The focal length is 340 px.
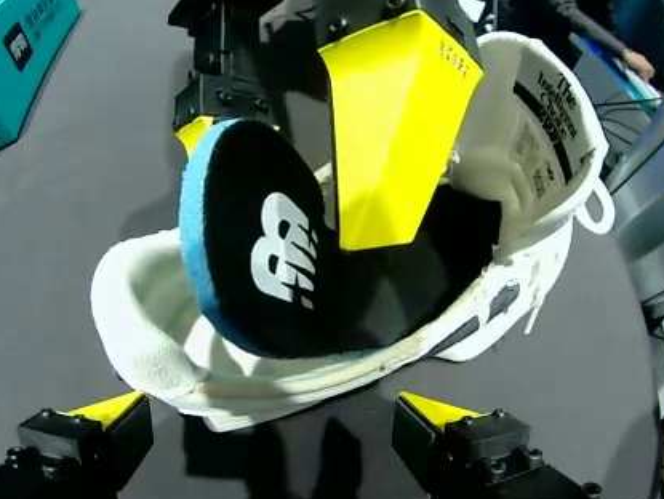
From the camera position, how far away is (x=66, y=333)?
167 mm

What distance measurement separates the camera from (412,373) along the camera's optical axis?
0.627ft

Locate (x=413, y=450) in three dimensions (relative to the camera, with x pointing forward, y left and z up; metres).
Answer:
(0.088, -0.027, -0.060)

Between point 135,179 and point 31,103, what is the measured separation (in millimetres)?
234

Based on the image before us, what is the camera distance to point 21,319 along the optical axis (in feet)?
0.533

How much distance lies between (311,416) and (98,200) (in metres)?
0.218

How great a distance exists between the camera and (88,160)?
0.228m

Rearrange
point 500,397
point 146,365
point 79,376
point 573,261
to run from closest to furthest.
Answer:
1. point 146,365
2. point 79,376
3. point 500,397
4. point 573,261

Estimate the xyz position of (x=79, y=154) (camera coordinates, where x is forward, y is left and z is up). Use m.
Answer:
(0.230, 0.218, 0.091)

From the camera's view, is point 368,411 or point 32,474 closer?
point 32,474

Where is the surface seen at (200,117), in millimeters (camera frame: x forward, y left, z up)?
(81, 34, 36)

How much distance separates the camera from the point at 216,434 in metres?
0.160

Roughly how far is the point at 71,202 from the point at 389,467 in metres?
0.297

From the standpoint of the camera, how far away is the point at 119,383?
0.161 meters

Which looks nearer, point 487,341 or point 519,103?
point 519,103

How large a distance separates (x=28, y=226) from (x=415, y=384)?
315mm

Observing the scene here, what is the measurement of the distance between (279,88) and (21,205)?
10.22 inches

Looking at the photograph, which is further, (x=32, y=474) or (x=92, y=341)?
(x=92, y=341)

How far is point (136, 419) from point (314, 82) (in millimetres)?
308

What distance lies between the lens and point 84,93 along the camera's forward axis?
26.7 cm

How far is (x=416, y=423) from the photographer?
3.43 inches

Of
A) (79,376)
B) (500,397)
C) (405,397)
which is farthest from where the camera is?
(500,397)

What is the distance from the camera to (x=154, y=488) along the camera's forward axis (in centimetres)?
13.7
